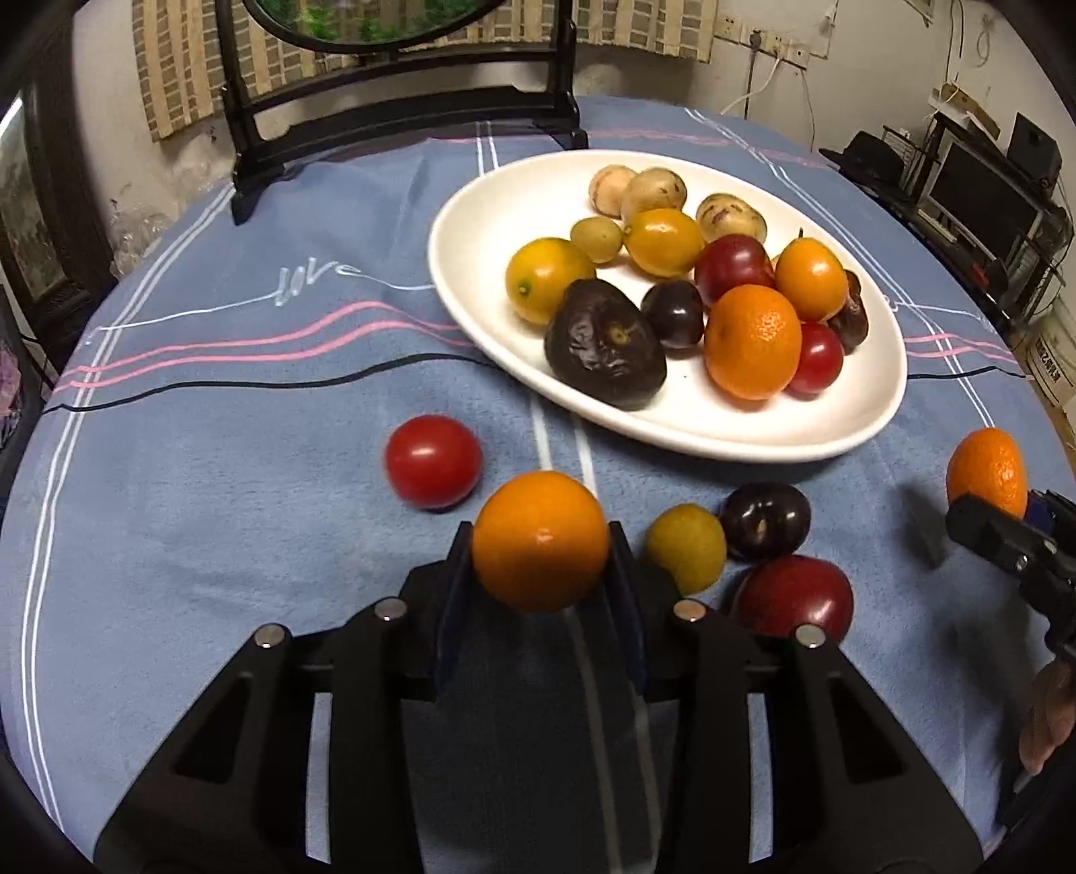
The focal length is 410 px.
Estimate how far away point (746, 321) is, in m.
0.131
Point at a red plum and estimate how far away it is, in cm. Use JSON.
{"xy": [792, 596], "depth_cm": 9.0}
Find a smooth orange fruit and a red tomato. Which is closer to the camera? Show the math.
Smooth orange fruit: at (538, 523), depth ≈ 9.8 cm
Red tomato: at (434, 460), depth ≈ 12.0 cm
Comparison: 9.8 < 12.0
Closer: smooth orange fruit
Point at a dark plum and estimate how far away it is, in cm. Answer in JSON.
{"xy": [765, 520], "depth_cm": 11.2}
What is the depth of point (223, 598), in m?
0.108
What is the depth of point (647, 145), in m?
0.346
